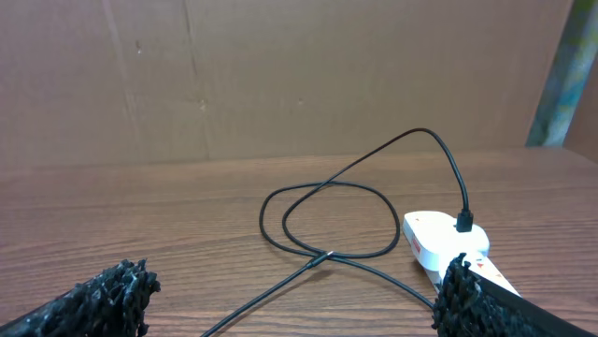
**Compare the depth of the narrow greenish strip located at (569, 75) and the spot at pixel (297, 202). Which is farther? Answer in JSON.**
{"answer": "narrow greenish strip located at (569, 75)"}

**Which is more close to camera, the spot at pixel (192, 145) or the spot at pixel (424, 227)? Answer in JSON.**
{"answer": "spot at pixel (424, 227)"}

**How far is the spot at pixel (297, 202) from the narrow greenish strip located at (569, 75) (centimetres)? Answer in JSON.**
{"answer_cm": 58.3}

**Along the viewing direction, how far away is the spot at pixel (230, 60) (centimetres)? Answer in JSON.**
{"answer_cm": 56.4}

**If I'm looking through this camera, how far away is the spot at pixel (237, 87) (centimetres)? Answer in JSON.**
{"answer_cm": 58.4}

